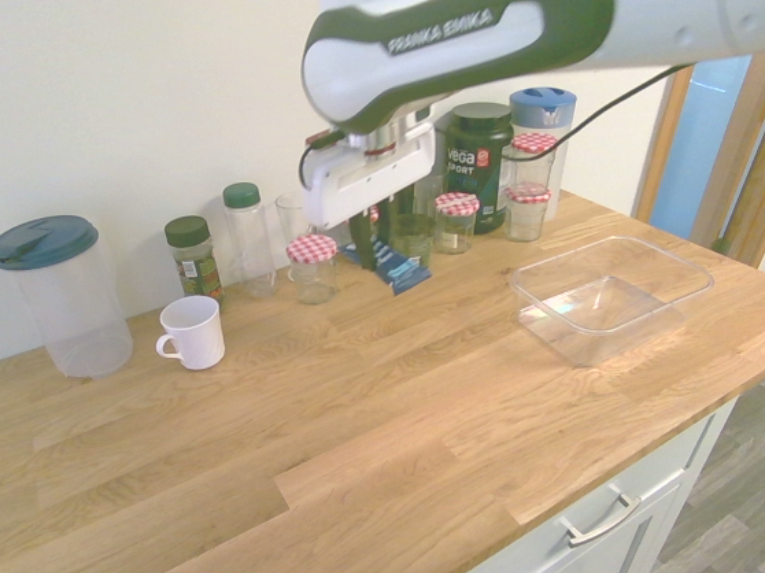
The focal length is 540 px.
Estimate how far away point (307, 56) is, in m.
0.447
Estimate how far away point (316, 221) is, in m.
0.605
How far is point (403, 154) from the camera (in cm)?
65.6
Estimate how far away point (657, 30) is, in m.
0.318
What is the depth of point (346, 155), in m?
0.590
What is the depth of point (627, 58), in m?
0.340
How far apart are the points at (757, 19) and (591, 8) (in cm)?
8.6
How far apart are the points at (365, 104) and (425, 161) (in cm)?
26.7
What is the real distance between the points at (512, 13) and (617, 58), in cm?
7.3
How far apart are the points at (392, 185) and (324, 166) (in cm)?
11.9
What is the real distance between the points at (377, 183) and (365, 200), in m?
0.026
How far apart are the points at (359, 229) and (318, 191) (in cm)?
10.4
